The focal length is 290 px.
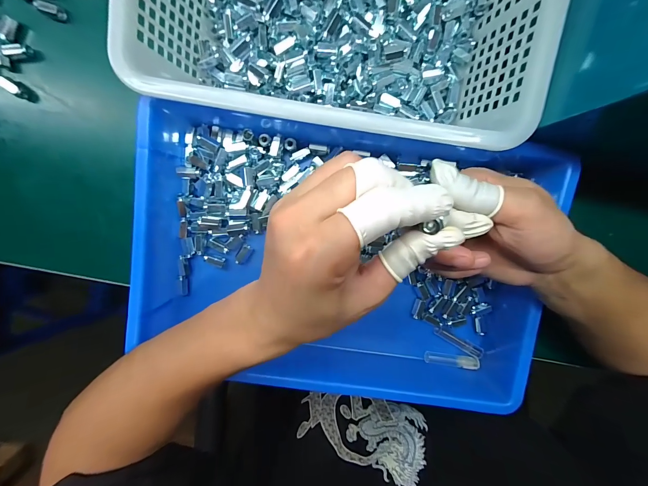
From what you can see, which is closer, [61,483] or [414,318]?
[61,483]

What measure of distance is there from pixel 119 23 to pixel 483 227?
11.07 inches

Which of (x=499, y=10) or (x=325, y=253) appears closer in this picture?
(x=325, y=253)

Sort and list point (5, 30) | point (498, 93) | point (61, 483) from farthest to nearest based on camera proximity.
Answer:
point (5, 30), point (498, 93), point (61, 483)

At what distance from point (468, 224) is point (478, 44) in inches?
8.37

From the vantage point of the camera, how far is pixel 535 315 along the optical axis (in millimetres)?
261

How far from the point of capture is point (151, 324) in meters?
0.276

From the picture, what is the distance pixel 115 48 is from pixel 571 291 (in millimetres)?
373

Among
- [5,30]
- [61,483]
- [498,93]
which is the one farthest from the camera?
[5,30]

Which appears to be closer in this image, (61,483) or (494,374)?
(61,483)

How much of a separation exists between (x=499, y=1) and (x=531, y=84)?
100mm

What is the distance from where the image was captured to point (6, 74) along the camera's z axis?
0.920 ft

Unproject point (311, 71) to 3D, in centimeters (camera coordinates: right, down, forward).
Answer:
(-1.2, -16.0, 26.6)

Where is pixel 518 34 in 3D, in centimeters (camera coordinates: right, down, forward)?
(15.5, -16.6, 22.8)

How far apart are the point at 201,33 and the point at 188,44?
2.1 cm

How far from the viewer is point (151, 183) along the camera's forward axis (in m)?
0.249

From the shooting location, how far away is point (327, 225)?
123 millimetres

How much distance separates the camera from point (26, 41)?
10.95 inches

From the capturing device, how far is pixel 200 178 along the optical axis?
0.284 m

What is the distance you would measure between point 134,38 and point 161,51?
2.7 centimetres

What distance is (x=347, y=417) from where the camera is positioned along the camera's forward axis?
29.6 cm

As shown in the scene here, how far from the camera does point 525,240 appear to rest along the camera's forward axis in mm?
166

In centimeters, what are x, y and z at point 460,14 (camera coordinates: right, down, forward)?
(12.5, -20.9, 26.2)
